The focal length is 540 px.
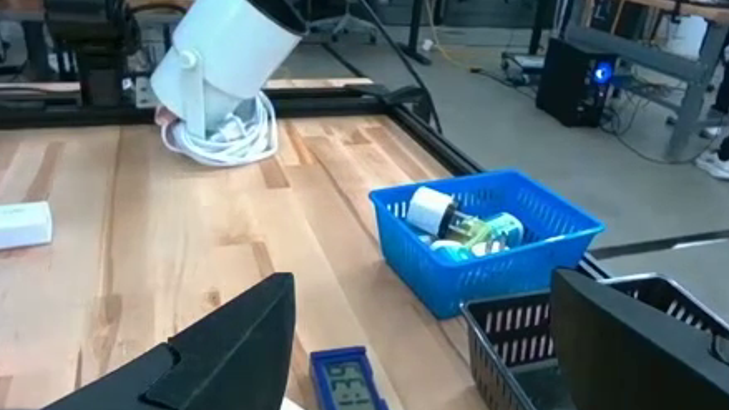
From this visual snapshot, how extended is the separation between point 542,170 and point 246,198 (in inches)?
98.08

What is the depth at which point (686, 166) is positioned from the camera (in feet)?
9.79

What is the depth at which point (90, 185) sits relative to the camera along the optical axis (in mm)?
539

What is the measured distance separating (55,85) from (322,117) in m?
0.35

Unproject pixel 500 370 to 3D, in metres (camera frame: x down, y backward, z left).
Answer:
(0.086, -0.277, -0.071)

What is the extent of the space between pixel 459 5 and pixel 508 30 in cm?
49.8

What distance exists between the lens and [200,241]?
1.505 ft

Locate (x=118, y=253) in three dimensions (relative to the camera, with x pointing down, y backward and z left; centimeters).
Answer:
(3.8, -43.6, 19.6)

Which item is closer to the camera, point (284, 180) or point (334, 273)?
point (334, 273)

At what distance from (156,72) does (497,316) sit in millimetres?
472

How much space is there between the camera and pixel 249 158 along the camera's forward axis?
60.5cm

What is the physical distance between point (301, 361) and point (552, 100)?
356.2cm

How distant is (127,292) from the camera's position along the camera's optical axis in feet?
1.28

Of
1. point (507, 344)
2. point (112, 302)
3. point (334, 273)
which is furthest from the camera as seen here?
point (334, 273)

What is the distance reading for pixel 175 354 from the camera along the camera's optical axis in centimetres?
7.2

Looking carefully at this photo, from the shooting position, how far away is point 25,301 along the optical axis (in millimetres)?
377

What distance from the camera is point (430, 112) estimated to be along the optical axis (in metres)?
0.83

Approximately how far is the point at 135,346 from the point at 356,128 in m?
0.46

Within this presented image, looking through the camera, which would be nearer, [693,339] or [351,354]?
[693,339]

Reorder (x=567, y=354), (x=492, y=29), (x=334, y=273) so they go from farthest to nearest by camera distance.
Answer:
(x=492, y=29), (x=334, y=273), (x=567, y=354)

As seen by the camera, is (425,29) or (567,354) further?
(425,29)

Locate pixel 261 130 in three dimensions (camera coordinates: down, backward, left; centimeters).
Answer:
(-8.7, -63.5, 11.9)

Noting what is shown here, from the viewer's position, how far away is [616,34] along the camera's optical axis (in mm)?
3596
